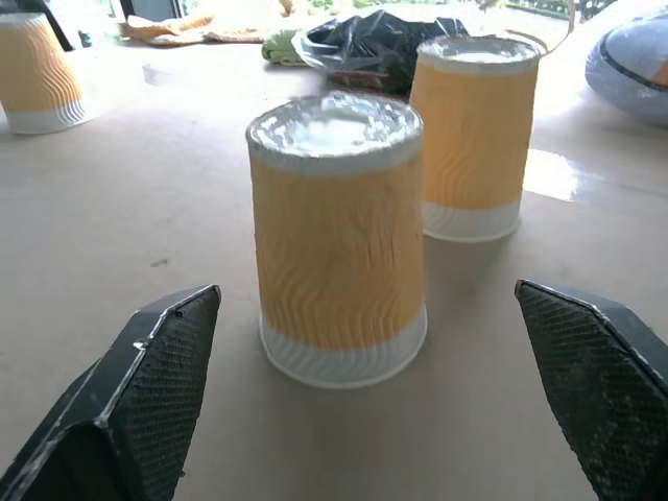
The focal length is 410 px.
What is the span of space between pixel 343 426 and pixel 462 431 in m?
0.039

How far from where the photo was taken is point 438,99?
189 millimetres

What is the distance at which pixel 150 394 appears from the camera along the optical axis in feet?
0.216

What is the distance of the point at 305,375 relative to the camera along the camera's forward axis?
0.151 meters

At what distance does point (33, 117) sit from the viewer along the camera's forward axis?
35.1 centimetres

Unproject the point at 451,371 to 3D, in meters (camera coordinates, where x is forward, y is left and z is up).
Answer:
(0.153, -0.045, -0.045)

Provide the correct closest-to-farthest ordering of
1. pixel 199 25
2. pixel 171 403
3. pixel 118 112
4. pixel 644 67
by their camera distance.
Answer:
pixel 171 403
pixel 644 67
pixel 118 112
pixel 199 25

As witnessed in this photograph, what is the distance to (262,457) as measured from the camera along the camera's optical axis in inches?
5.02

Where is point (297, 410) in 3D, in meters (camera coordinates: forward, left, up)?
(0.142, 0.011, -0.055)

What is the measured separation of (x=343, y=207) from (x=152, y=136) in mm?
280

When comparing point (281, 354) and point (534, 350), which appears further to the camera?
point (281, 354)

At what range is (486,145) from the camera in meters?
0.194

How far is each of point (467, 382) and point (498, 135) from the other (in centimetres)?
11.5

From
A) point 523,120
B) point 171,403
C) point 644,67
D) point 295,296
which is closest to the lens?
point 171,403

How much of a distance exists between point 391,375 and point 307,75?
38.8 cm

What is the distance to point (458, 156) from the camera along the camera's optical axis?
197 mm

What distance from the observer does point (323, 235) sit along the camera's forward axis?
0.126 m

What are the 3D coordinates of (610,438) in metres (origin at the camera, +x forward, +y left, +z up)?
(0.067, -0.046, -0.031)

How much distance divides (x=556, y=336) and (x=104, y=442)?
8.4 centimetres

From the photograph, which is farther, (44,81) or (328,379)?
(44,81)

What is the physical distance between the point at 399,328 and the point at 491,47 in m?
0.139

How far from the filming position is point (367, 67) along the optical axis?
38.3 centimetres
